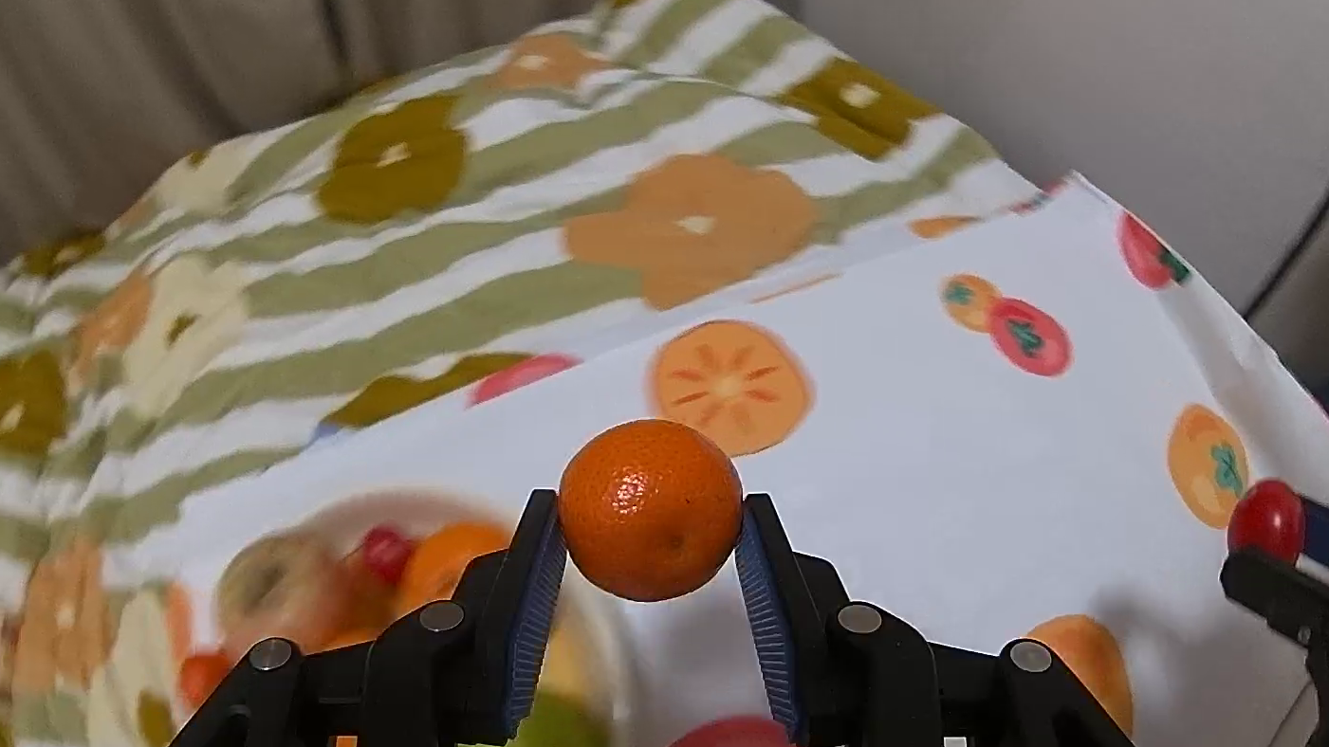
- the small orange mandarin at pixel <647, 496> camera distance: 4 inches.
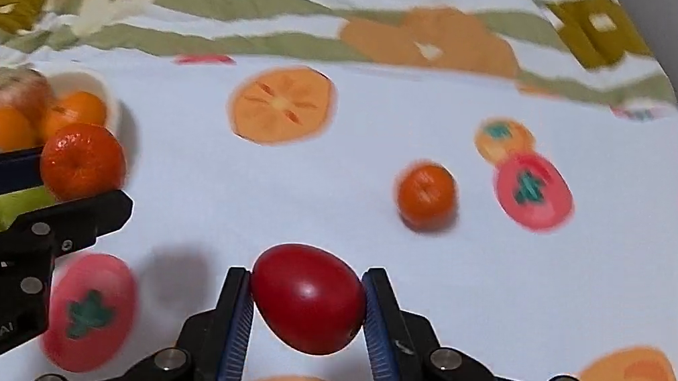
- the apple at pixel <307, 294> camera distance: 4 inches.
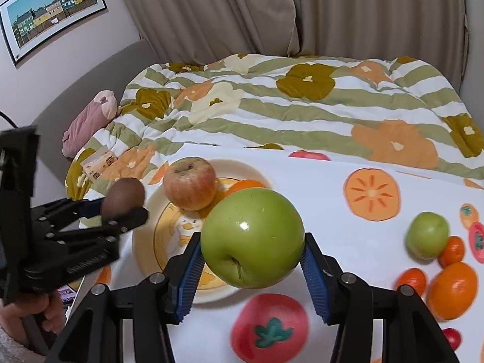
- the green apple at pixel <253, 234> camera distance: 3 inches.
